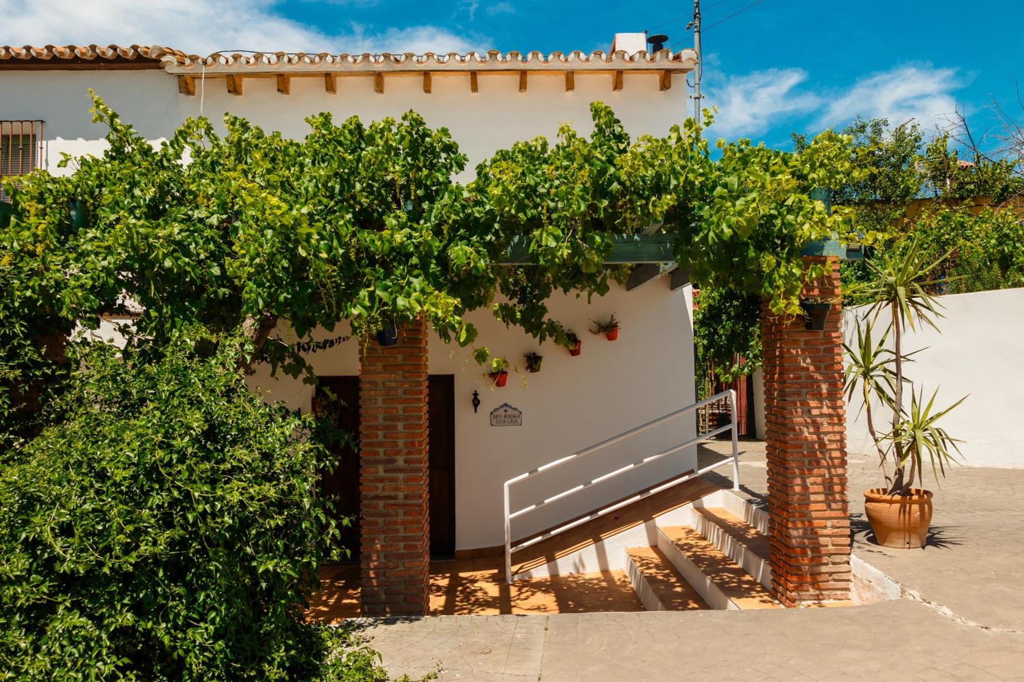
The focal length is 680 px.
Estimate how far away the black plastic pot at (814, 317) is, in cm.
523.8
